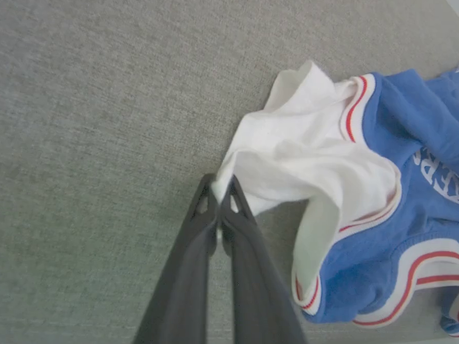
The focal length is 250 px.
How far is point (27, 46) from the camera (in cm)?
9.4
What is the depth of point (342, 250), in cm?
14.8
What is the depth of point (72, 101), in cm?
10.0
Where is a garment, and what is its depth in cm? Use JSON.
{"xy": [442, 234], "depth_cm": 18.5}
